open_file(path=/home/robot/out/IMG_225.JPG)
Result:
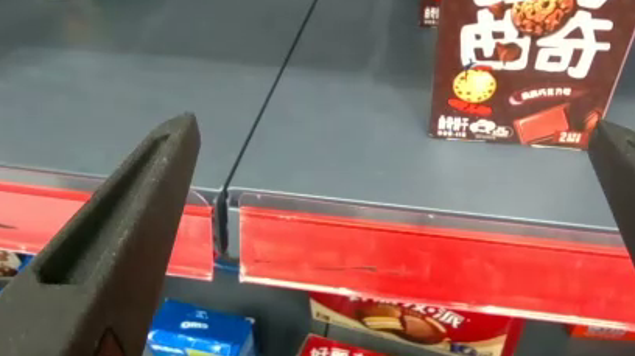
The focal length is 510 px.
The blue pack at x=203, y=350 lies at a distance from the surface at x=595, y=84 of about 17.0 in.
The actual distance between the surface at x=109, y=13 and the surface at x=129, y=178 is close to 14.6 in.
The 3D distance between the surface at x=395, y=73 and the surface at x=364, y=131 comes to 2.5 in.
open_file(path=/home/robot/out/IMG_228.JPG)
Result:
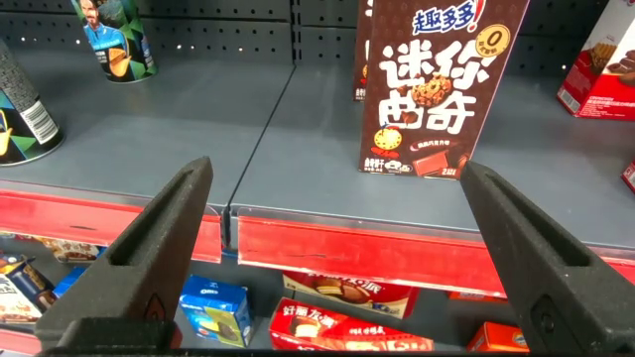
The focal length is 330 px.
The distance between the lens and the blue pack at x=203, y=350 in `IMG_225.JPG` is 20.4 in.
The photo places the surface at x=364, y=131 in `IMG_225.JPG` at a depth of 11.6 in.
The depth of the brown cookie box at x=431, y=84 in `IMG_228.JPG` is 9.0 in.
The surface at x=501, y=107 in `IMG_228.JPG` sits 14.7 in from the camera.
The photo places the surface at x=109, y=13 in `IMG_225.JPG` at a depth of 16.5 in.
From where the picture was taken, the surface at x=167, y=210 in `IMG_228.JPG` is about 3.7 in away.
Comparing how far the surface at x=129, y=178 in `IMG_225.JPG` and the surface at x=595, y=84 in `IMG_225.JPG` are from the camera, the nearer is the surface at x=129, y=178 in `IMG_225.JPG`.
